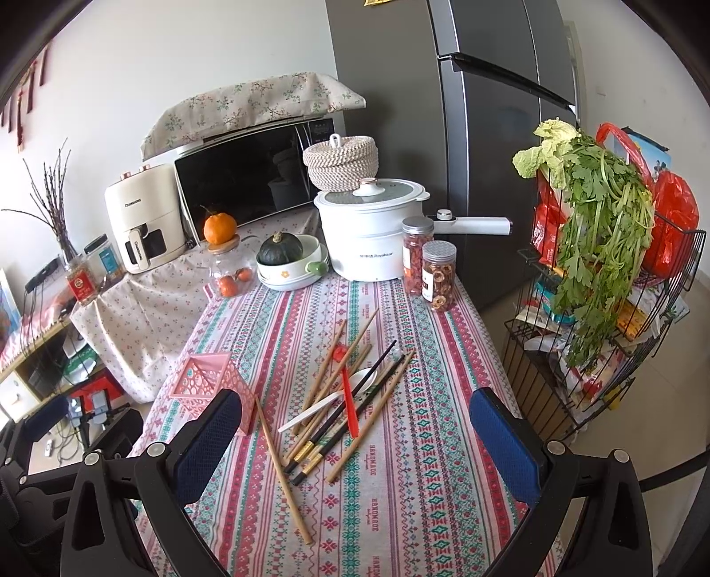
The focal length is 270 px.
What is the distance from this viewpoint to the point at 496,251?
76.4 cm

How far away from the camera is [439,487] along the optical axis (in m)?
0.24

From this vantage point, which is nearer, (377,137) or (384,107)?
(384,107)

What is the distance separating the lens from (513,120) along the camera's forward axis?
20.83 inches

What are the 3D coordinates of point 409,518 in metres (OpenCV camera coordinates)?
(0.055, 0.216, 0.224)

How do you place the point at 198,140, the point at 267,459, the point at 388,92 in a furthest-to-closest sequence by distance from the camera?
the point at 388,92, the point at 198,140, the point at 267,459

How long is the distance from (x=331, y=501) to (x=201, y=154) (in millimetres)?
748

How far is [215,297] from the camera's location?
62.2 cm

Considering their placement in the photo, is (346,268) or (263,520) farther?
(346,268)

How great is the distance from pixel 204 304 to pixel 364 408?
0.66 m

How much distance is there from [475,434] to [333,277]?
1.475 feet

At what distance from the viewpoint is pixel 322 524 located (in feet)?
0.76

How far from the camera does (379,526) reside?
0.22 m

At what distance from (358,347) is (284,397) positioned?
145 mm

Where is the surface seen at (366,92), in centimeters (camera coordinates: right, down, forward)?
(3.0, -72.4, 69.0)

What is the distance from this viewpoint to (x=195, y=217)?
59.3 centimetres

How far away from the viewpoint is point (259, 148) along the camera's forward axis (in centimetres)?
58.6
